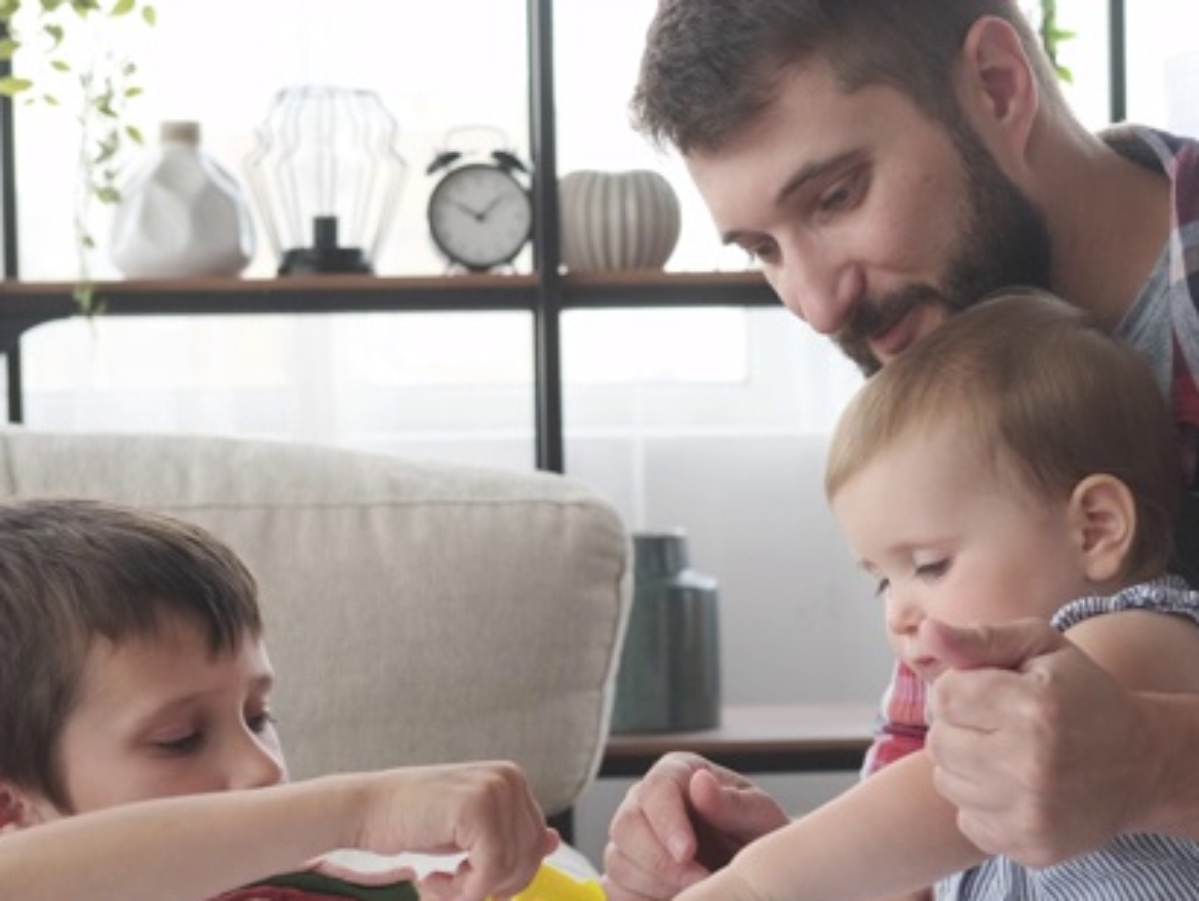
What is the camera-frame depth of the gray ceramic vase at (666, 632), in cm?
337.3
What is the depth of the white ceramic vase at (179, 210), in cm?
331.1
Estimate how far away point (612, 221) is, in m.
3.39
